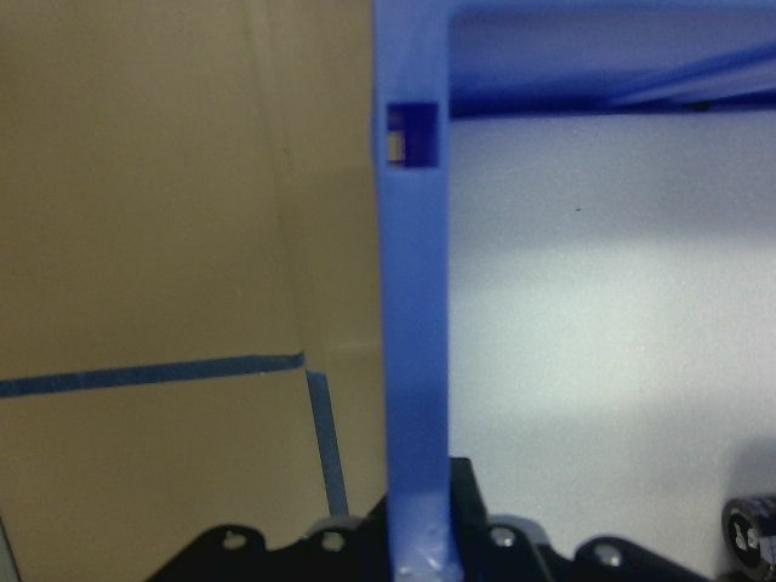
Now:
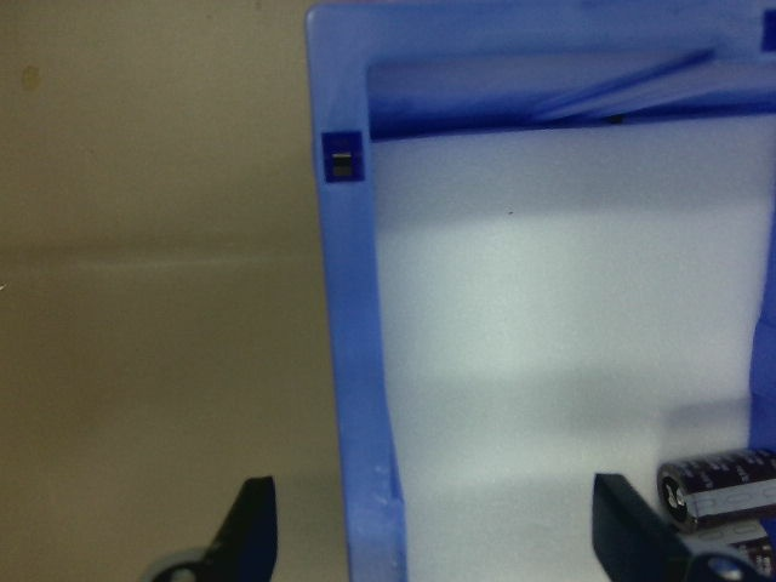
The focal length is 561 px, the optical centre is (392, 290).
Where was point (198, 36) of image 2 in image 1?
out of view
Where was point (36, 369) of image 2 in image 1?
out of view
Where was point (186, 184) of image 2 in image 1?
out of view
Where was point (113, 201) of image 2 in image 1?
out of view
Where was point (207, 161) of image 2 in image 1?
out of view
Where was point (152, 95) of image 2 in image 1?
out of view
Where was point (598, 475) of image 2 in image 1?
on the gripper
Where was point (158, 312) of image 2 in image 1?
out of view
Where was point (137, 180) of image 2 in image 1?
out of view
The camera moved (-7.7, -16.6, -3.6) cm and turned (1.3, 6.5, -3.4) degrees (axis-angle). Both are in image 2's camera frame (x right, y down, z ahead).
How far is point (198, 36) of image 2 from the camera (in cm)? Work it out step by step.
Same point in image 1: out of view, so can't triangulate
Depth by eye ≈ 21.8 cm
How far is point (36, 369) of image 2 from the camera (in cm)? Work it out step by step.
Same point in image 1: out of view, so can't triangulate
Depth by eye ≈ 23.5 cm
